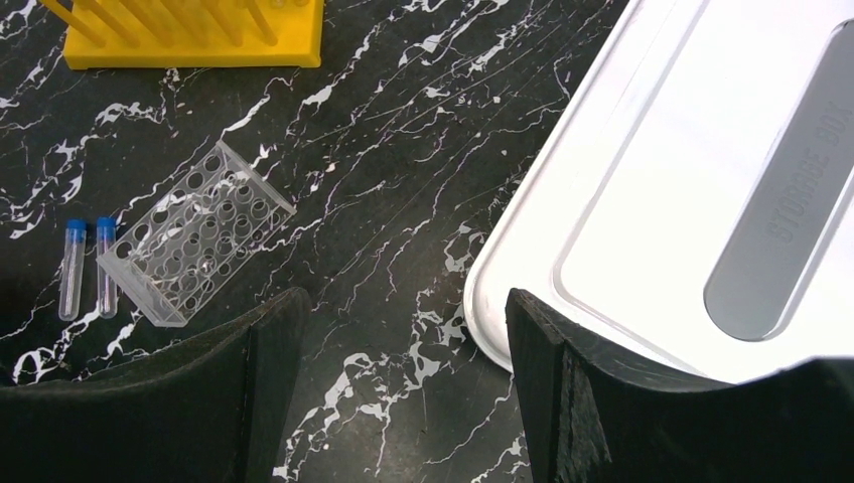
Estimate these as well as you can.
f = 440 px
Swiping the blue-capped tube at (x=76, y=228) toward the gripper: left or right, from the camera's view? right
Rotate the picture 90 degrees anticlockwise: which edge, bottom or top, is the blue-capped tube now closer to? bottom
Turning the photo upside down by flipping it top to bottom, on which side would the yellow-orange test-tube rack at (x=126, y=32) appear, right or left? left
